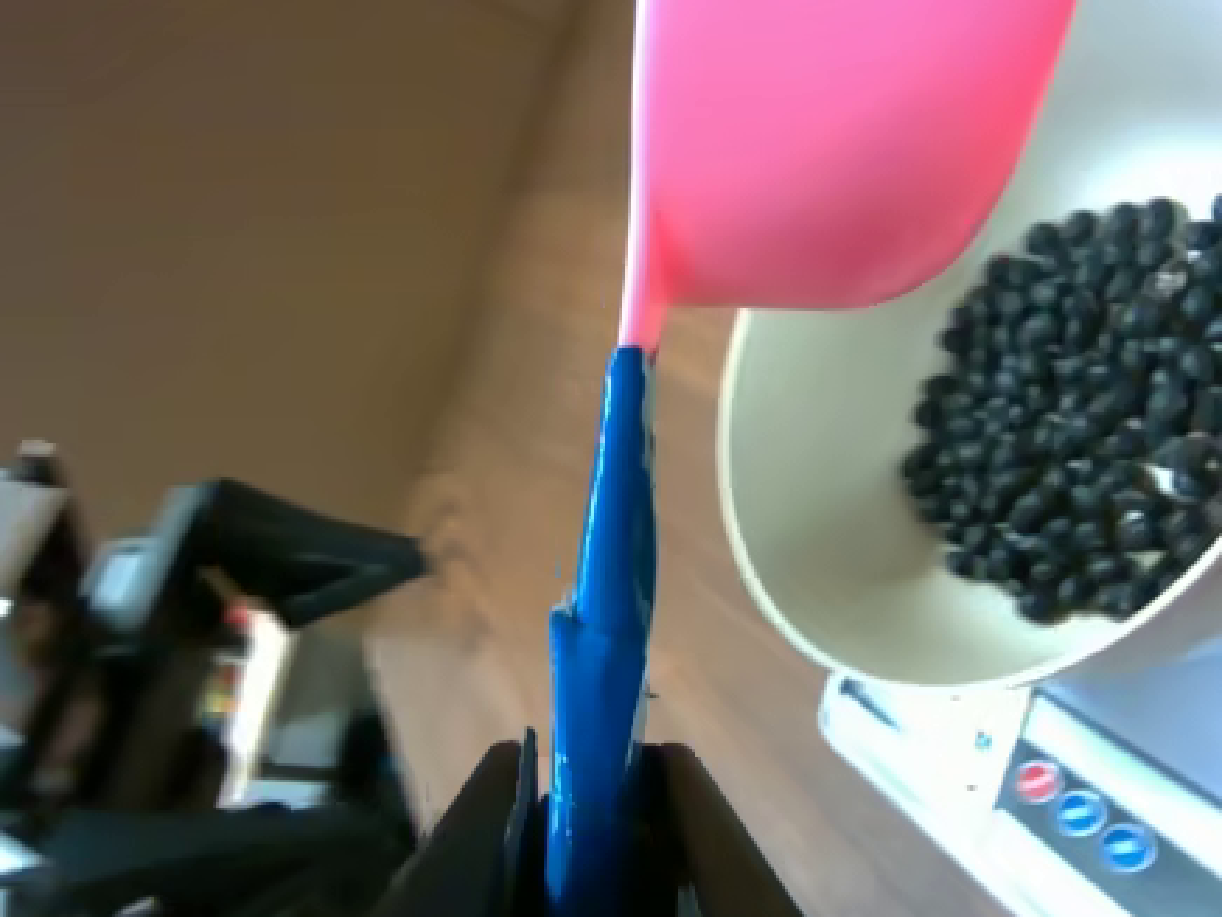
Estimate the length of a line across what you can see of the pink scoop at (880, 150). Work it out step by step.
Real size ~ 4.4 cm
Edge pixels: (634, 150), (1018, 150)
Size in the image = 1018 - 634 = 384 px
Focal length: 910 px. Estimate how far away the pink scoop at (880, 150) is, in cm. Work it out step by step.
Depth = focal length * real size / size in the image = 910 * 4.4 / 384 = 10.4 cm
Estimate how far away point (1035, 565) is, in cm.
24.0
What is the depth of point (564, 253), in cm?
74.8
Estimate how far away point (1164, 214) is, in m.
0.233
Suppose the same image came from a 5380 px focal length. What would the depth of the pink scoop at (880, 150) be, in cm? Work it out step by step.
Depth = focal length * real size / size in the image = 5380 * 4.4 / 384 = 61.6 cm
